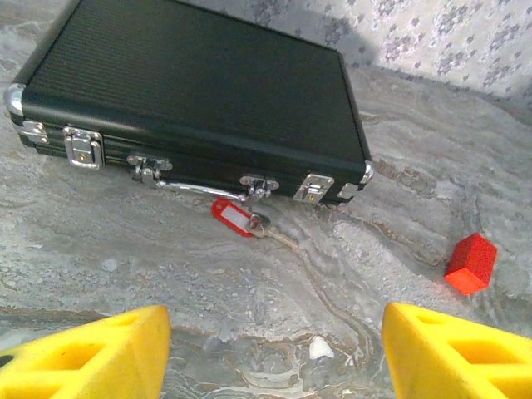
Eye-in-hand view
Direction check: does moving the red block at (470, 269) to the black case at (224, 105) mean going left or right in the image? -> left
From the viewpoint of the camera, is the red block at (470, 269) to the right or left of the red key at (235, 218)? -> right
The black case at (224, 105) is the goal: which vertical direction on screen gets the red block at (470, 269) there? -> up
In the frame, which way do you look from the red key to find the black case at (224, 105): down or up? -> up
